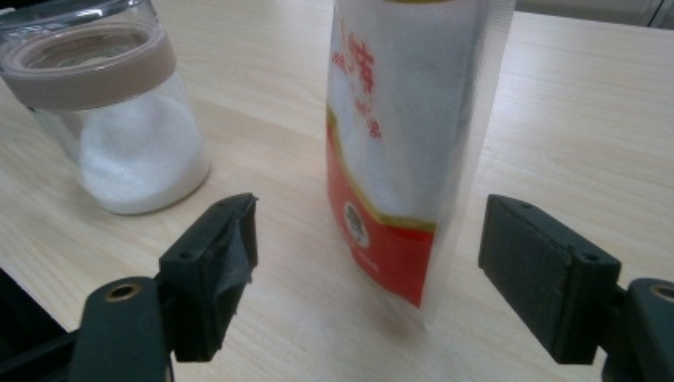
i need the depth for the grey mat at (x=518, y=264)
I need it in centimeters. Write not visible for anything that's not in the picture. not visible
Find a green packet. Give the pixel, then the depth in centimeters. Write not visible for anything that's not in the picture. not visible
So is the jar at (x=120, y=120) further from the camera than 30 cm, would you say? (Y/N)
Write not visible for anything that's not in the picture. N.
